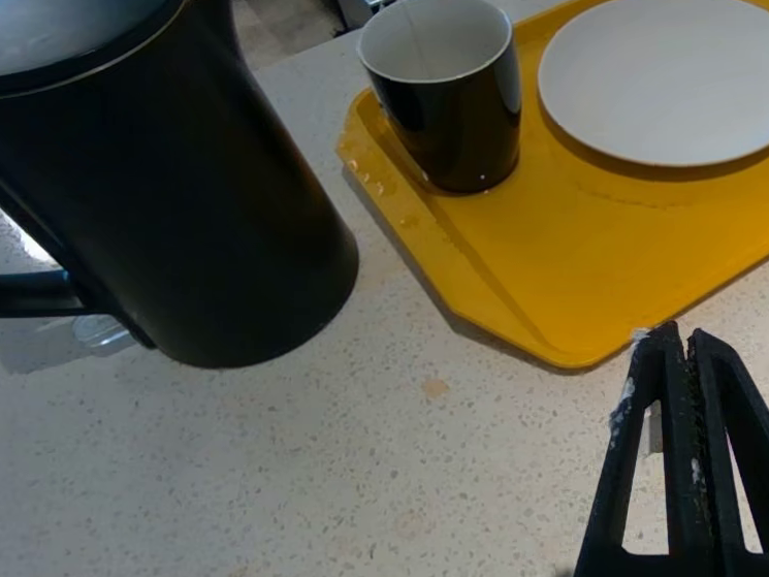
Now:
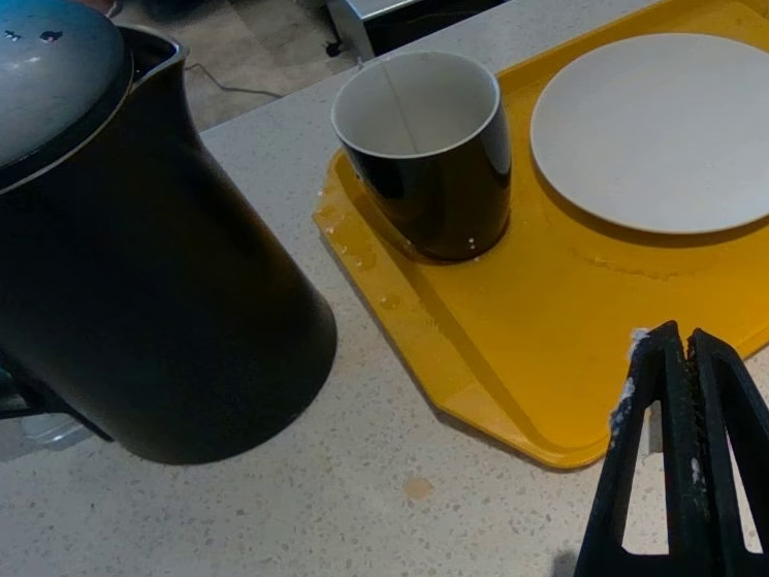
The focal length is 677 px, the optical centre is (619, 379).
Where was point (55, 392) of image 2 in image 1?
[109, 292]
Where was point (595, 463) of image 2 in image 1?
[597, 367]
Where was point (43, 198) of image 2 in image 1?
[115, 87]
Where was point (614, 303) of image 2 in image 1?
[616, 230]
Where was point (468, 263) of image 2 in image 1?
[479, 195]
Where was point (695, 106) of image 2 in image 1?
[692, 57]
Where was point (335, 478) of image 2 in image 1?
[359, 380]
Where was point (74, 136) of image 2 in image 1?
[142, 32]
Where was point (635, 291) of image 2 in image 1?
[635, 220]
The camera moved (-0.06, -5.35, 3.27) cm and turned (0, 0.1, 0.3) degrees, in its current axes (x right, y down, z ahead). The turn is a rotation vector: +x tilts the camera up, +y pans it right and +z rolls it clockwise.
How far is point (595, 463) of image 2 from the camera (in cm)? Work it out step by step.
Same point in image 1: (597, 367)
Lens distortion: small
Without the rotation = (597, 367) rotated by (0, -0.1, -0.3) degrees = (596, 367)
Disparity in y = 367 - 463 = -96 px
Pixels from centre = 367 - 379 = -12 px
Depth = (focal length × move down - pixels from centre × move ahead) / disparity = (677 × (-5.35) - (-12) × 3.27) / (-96) = (-3621.95 - (-39.24)) / (-96) = -3582.71 / (-96) = 37.3 cm
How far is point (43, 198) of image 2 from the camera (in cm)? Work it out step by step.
Same point in image 1: (115, 87)
Lens distortion: small
Without the rotation = (115, 87) rotated by (0, -0.1, -0.3) degrees = (112, 89)
Disparity in y = 89 - 198 = -109 px
Pixels from centre = 89 - 379 = -290 px
Depth = (focal length × move down - pixels from centre × move ahead) / disparity = (677 × (-5.35) - (-290) × 3.27) / (-109) = (-3621.95 - (-948.3)) / (-109) = -2673.65 / (-109) = 24.5 cm
